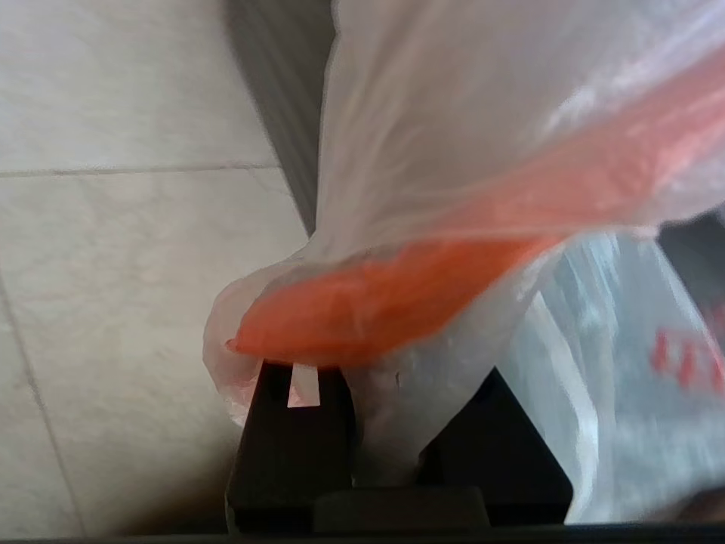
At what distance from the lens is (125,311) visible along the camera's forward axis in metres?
0.375

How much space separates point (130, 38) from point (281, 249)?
0.599 ft

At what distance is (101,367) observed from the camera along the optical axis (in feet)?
1.298

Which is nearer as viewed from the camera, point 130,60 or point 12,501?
point 130,60

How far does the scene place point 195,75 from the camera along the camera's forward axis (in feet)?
0.992

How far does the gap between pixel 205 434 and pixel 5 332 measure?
8.39 inches

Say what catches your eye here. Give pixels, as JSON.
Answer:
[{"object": "bin", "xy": [286, 150]}]

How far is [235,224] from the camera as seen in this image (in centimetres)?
36.9

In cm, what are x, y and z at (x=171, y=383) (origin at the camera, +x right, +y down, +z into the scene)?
(-17.5, 10.2, 43.3)

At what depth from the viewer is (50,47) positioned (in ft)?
0.873

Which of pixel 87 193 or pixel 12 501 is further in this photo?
pixel 12 501

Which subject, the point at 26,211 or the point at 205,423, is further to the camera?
the point at 205,423

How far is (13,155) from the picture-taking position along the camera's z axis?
0.287 metres

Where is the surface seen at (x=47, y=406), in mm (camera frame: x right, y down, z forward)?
(-273, 116, 397)

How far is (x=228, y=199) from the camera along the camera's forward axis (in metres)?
0.356

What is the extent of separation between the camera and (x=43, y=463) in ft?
1.415

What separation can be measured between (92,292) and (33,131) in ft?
0.410

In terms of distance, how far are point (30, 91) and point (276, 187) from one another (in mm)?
167
